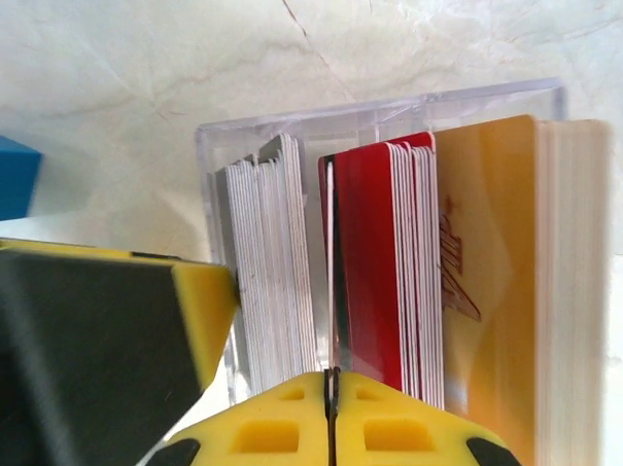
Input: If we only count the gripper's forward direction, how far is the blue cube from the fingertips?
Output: Around 9.9cm.
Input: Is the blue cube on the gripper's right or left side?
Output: Left.
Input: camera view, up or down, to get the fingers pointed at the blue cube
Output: Up.
